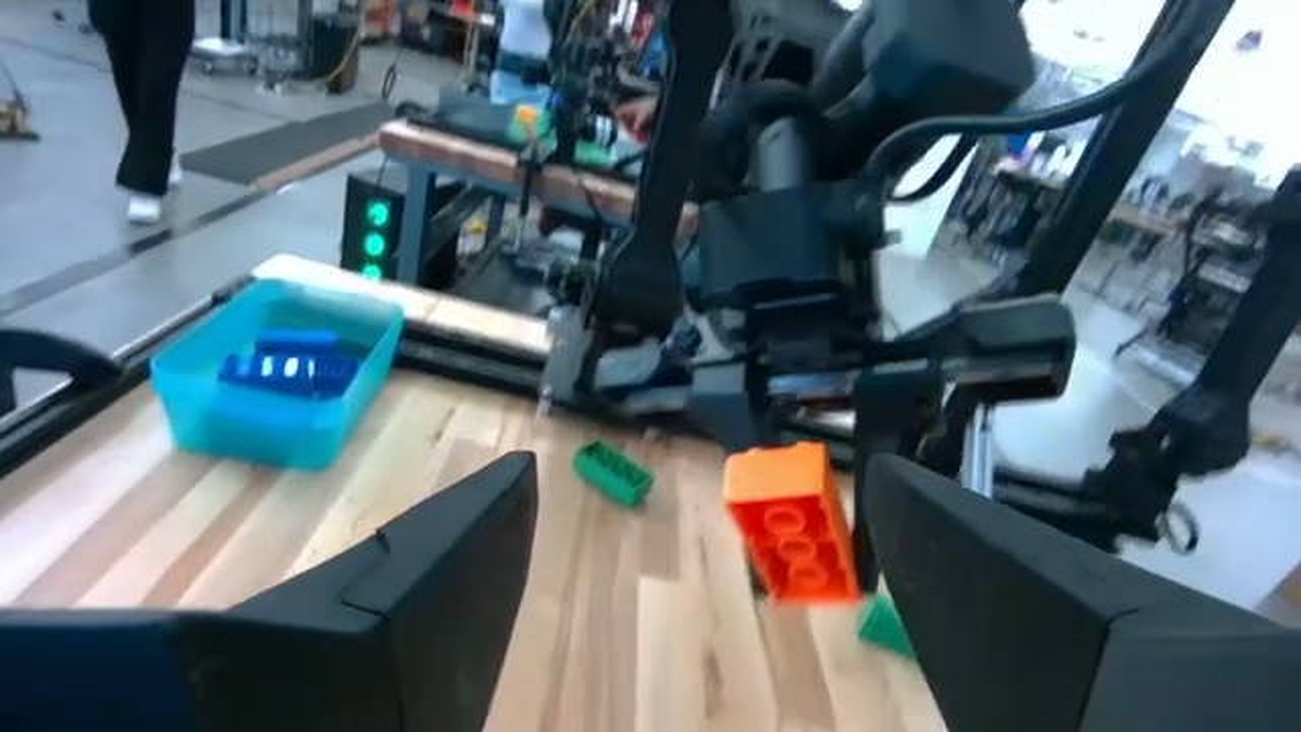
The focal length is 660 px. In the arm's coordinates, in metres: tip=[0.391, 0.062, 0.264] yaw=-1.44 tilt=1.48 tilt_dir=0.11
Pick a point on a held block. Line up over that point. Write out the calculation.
Held block: at (799, 523)
Where the gripper would land: below the image
Offset right in the image ≈ 0.053 m
Offset up in the image ≈ 0.079 m
Image right, in the arm's axes = (cos(yaw), sin(yaw)) = (cos(-1.44), sin(-1.44)) = (0.130, -0.991)
Image up, in the arm's axes = (-sin(yaw), cos(yaw)) = (0.991, 0.130)
Move = offset right × image right + offset up × image up = 0.053 × (0.130, -0.991) + 0.079 × (0.991, 0.130) = (0.085, -0.042) m
Target = tip + move = (0.391, 0.062) + (0.085, -0.042) = (0.476, 0.020) m
Length of the move = √(0.085² + (-0.042)²) = 0.095 m
Lined up before the move (within 0.02 m)? 0.095 ≥ 0.02, so no
